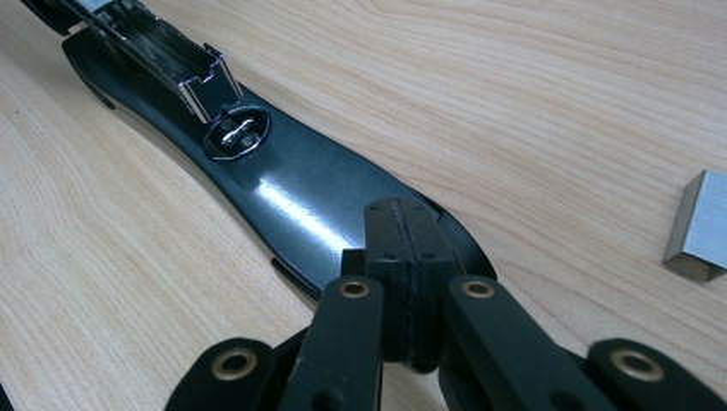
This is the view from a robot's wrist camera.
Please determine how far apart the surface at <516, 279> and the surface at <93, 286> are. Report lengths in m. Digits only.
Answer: 0.151
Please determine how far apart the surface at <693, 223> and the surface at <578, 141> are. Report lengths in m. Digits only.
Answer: 0.047
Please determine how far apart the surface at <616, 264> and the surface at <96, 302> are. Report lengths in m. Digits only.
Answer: 0.179
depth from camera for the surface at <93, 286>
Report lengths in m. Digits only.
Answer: 0.137
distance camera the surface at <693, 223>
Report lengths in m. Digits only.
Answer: 0.114
